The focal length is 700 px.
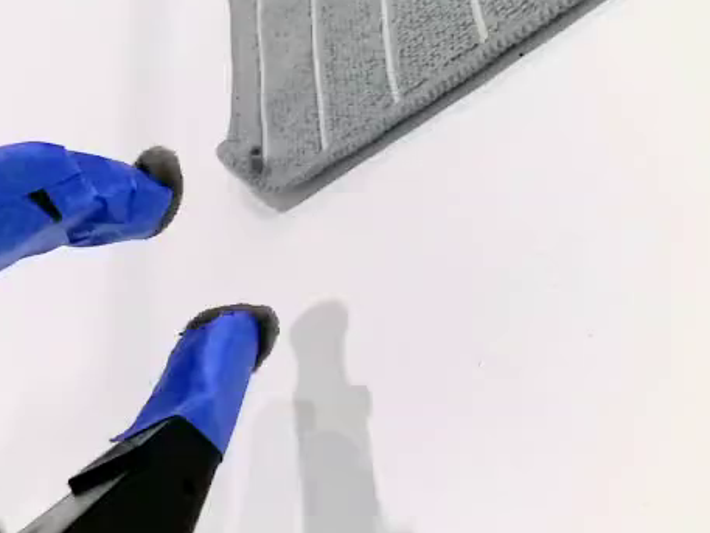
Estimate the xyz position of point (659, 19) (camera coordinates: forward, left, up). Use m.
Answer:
(0.127, -0.053, 0.044)

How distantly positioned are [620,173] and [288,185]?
92 mm

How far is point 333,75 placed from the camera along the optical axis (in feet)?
0.632

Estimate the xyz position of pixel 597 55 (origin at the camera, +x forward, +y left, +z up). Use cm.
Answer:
(13.4, -4.5, 4.0)

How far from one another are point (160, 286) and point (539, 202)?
0.454 ft

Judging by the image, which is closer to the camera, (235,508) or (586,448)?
(586,448)

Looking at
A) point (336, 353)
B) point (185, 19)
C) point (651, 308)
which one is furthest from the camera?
point (185, 19)

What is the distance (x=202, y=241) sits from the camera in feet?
0.713

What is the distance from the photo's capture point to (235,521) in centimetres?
17.9

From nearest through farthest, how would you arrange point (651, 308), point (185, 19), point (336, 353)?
point (651, 308) < point (336, 353) < point (185, 19)

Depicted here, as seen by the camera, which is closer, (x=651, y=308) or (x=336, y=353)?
(x=651, y=308)

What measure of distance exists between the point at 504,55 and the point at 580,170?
3.6 cm

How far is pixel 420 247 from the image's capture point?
0.153 meters

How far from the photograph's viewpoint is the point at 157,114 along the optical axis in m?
0.266

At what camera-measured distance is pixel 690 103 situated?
0.120m

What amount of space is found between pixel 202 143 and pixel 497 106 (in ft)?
0.392

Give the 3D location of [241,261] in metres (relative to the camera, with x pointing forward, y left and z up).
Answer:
(0.200, 0.033, 0.001)

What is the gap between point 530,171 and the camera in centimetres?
13.8

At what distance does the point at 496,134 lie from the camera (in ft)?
0.479

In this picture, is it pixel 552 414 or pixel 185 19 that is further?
pixel 185 19

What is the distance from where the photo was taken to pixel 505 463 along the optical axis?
0.128 meters

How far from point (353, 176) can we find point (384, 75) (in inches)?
1.07
